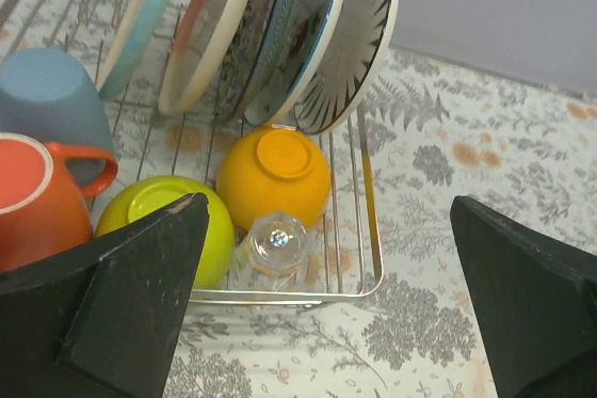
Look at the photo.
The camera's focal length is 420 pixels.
[request] So, the orange mug or the light-blue cup, which would you say is farther from the gripper's fingertips?
[reply] The light-blue cup.
[request] Is the orange-yellow bowl at [273, 171] located up or down from the light-blue cup, as seen in the picture?
[reply] Down.
[request] The gripper should back off from the orange-yellow bowl at [273, 171]; which way should it move sideways?
[reply] Right.
